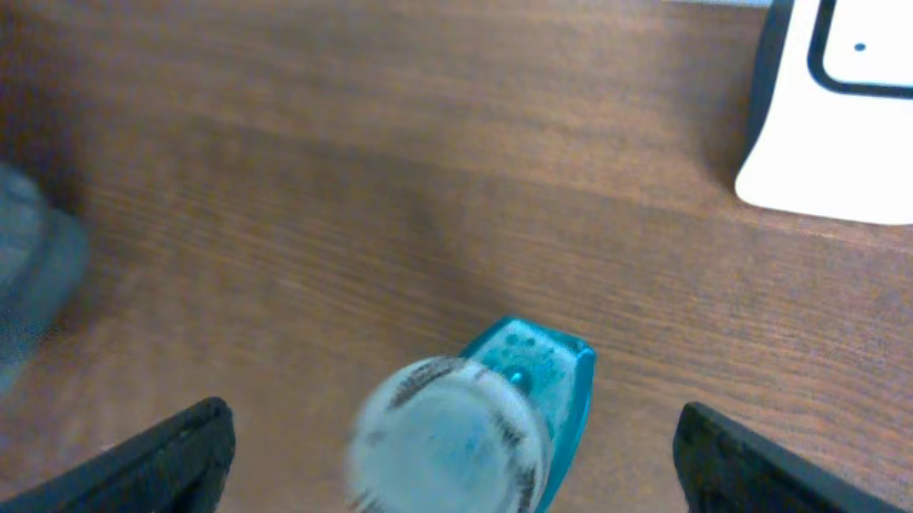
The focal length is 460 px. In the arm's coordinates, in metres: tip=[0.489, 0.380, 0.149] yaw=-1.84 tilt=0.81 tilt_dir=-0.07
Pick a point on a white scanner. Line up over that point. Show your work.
White scanner: pixel (829, 161)
Going straight down, the gripper lands at: (451, 425)
Offset right in the image ≈ 0.148 m
Offset up in the image ≈ 0.111 m
Image right, in the arm's axes = (cos(yaw), sin(yaw)) = (cos(-1.84), sin(-1.84)) = (-0.266, -0.964)
Image up, in the arm's axes = (-sin(yaw), cos(yaw)) = (0.964, -0.266)
Move = offset right × image right + offset up × image up = 0.148 × (-0.266, -0.964) + 0.111 × (0.964, -0.266) = (0.068, -0.172) m
New position = tip + move = (0.489, 0.380) + (0.068, -0.172) = (0.557, 0.208) m
Distance to move = √(0.068² + (-0.172)²) = 0.185 m
Lined up before the move (within 0.02 m)? 0.185 ≥ 0.02, so no
